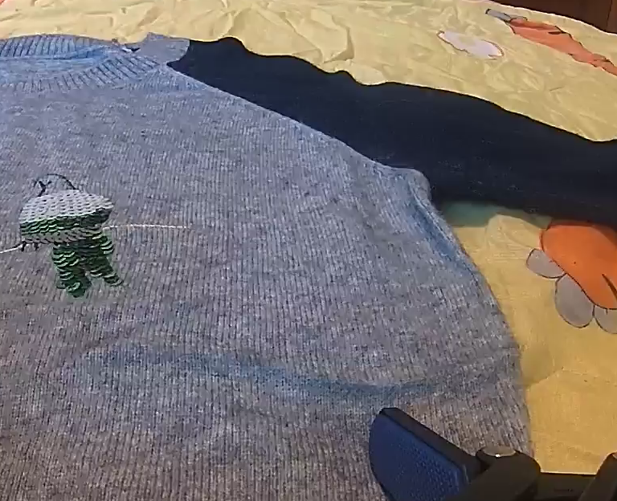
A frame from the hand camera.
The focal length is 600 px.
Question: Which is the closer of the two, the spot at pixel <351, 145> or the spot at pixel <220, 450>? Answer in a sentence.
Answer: Of the spot at pixel <351, 145> and the spot at pixel <220, 450>, the one in front from the camera's view is the spot at pixel <220, 450>.

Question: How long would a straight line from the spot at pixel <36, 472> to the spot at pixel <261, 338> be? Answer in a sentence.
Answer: The spot at pixel <36, 472> and the spot at pixel <261, 338> sit about 7.3 centimeters from each other.

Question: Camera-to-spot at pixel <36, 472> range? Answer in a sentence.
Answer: The camera depth at the spot at pixel <36, 472> is 12.2 centimeters.

